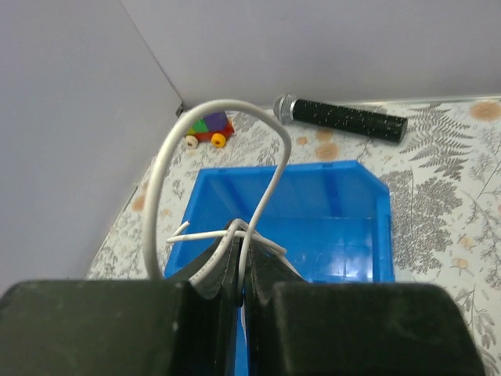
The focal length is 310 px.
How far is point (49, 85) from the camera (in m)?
0.474
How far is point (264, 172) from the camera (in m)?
0.384
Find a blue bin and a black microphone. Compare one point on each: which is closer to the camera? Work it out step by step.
Blue bin: pixel (327, 211), depth ≈ 42.3 cm
Black microphone: pixel (385, 127), depth ≈ 46.6 cm
Compare the depths: 42.3 < 46.6
Answer: blue bin
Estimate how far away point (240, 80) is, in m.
0.645
